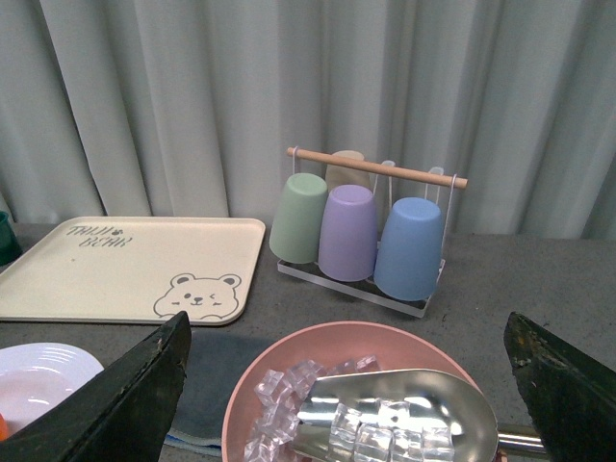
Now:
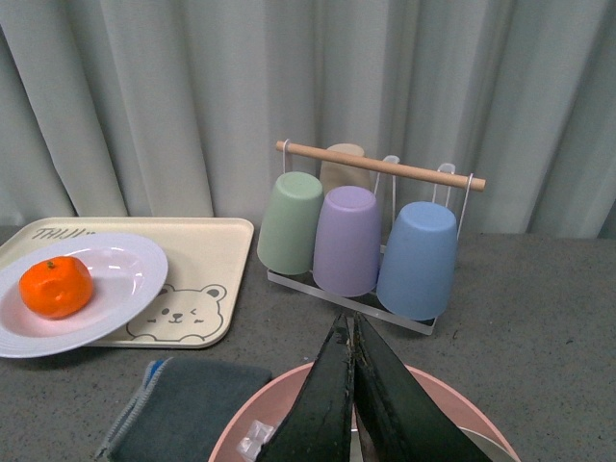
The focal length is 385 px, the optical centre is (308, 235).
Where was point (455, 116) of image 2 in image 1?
[446, 127]
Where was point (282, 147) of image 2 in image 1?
[292, 153]
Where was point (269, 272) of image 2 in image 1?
[279, 264]
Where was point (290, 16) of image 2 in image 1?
[300, 40]
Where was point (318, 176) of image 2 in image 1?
[323, 177]
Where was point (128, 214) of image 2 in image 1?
[152, 214]
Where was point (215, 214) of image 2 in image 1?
[230, 214]
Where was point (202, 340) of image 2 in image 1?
[220, 319]
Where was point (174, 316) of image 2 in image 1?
[195, 299]
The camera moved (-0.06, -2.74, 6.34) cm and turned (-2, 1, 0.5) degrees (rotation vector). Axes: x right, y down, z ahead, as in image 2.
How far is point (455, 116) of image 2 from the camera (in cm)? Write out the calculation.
Same point in image 1: (446, 127)
Lens distortion: small
With the camera's turn undone = (446, 127) rotated by (2, -1, -0.5) degrees = (439, 112)
Parallax in x = 439 - 455 = -16 px
Pixels from centre = 439 - 308 = 131 px
Depth = (focal length * move right - pixels from centre * move ahead) / parallax = (385 * (-0.06) - 131 * 6.34) / (-16) = (-23.1 - 830.54) / (-16) = -853.64 / (-16) = 53.4 cm
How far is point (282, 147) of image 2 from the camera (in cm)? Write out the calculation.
Same point in image 1: (292, 153)
Lens distortion: small
With the camera's turn undone = (292, 153) rotated by (2, -1, -0.5) degrees = (284, 139)
Parallax in y = 139 - 147 = -8 px, too small to triangulate
Estimated depth ≈ 48.9 cm
